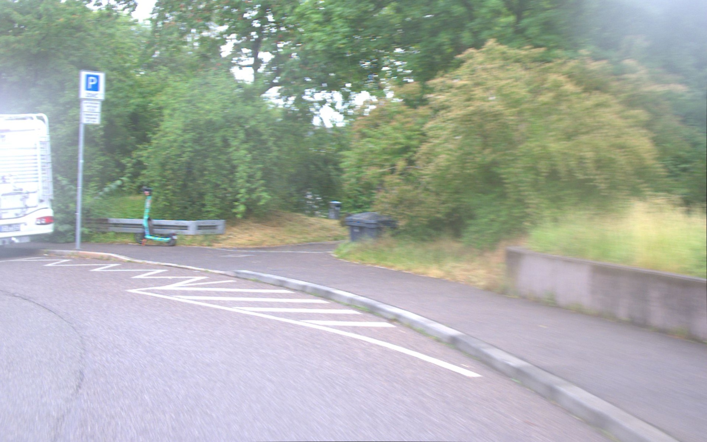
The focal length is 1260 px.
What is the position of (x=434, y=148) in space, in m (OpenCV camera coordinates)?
(1.25, -1.01, 18.88)

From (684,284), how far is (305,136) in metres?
23.9

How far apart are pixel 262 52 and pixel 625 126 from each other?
17.1m

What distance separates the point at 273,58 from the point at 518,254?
58.4ft

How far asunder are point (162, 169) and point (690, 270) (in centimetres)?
2372

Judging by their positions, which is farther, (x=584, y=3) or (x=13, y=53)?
(x=13, y=53)

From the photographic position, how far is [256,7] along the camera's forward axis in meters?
29.6

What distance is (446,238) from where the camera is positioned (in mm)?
21446

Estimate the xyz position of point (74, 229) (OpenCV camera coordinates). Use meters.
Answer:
(-6.23, 0.29, 28.40)

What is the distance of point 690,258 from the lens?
12103 mm

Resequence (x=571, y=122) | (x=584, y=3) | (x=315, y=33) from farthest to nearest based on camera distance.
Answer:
1. (x=584, y=3)
2. (x=315, y=33)
3. (x=571, y=122)

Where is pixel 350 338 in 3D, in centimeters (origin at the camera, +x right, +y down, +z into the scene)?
(-1, 122, 1272)

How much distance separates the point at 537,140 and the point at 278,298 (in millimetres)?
4750

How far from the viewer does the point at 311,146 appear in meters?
35.8

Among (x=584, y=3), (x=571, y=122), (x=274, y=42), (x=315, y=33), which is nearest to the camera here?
(x=571, y=122)

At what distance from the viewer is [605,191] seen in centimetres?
1835

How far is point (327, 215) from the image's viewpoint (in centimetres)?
3618

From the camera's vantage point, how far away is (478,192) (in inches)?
757

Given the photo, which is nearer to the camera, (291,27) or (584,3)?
(584,3)

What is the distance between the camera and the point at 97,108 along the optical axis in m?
26.4

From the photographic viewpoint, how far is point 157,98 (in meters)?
31.9

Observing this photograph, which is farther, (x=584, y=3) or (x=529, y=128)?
(x=584, y=3)

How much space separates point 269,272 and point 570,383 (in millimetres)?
10979
